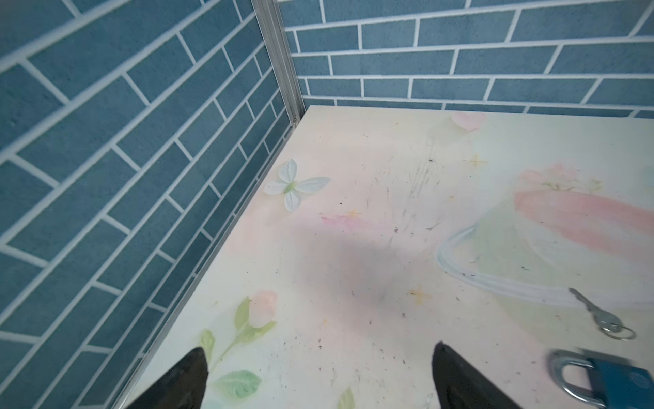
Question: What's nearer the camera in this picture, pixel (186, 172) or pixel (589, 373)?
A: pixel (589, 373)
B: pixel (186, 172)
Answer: A: pixel (589, 373)

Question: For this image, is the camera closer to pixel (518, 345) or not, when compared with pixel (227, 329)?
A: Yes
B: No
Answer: A: Yes

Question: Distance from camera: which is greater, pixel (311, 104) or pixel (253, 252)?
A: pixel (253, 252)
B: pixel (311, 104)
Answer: B: pixel (311, 104)

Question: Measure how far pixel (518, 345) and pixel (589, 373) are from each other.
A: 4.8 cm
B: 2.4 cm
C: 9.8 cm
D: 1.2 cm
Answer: A: 4.8 cm

